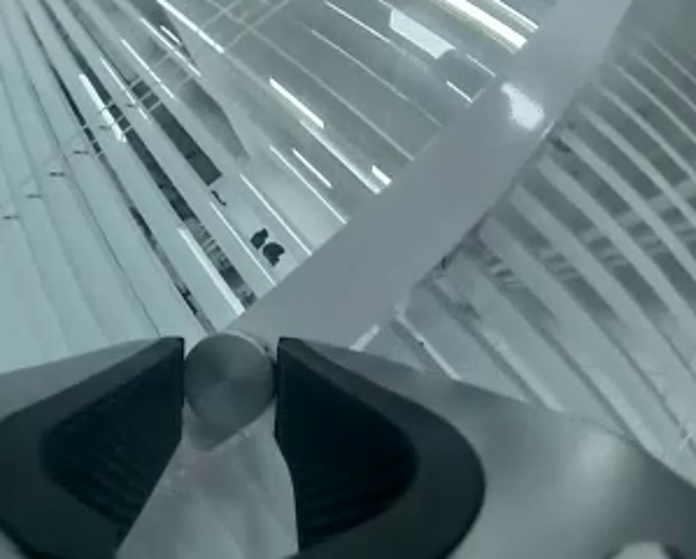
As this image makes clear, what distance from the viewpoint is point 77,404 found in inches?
2.42

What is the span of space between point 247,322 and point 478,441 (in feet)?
0.281

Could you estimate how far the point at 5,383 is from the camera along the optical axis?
0.189ft

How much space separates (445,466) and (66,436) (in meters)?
0.072

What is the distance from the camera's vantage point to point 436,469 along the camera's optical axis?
6.6 cm

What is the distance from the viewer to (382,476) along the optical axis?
7.9cm

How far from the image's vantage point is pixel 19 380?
61mm

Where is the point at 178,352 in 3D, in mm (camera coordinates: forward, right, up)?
(104, -52, -25)

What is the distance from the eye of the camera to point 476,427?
7.9 centimetres

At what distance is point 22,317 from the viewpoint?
15.2 centimetres

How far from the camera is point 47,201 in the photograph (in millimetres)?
159

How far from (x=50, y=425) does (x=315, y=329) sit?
91mm

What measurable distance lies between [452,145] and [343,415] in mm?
104

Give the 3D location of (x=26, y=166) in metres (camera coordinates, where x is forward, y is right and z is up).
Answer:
(0.161, -0.210, 0.065)

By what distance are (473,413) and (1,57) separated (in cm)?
40.3

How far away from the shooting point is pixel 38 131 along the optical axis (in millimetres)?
163

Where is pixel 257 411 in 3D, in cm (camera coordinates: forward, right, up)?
(12.3, -2.9, -4.7)
